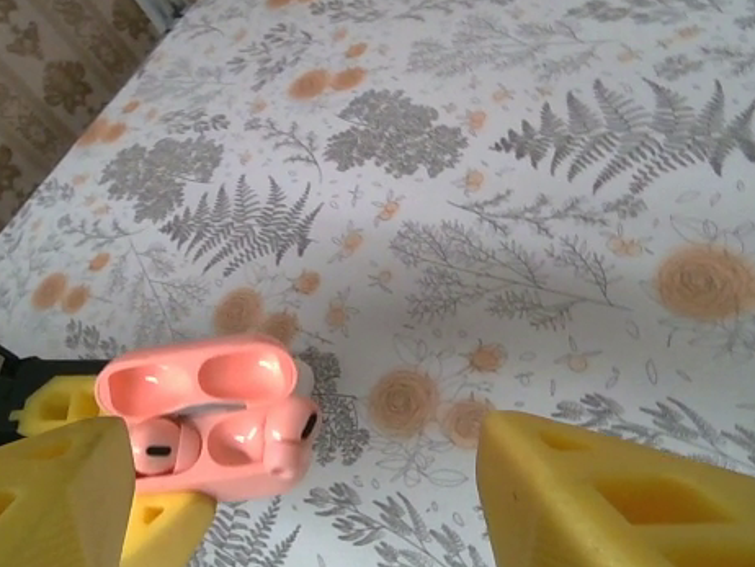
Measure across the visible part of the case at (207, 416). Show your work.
Actual span ≈ 4.6 cm
Opposite edges: (198, 344), (219, 499)
Apparent span = sqrt((219 - 198)^2 + (499 - 344)^2) = 156 px
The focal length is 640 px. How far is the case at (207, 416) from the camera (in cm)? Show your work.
Depth = focal length * actual span / apparent span = 640 * 4.6 / 156 = 18.9 cm
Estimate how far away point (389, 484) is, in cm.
34.2
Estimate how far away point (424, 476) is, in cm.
33.7
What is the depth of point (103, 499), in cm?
8.2
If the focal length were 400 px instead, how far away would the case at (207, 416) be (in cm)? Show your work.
Depth = focal length * actual span / apparent span = 400 * 4.6 / 156 = 11.8 cm
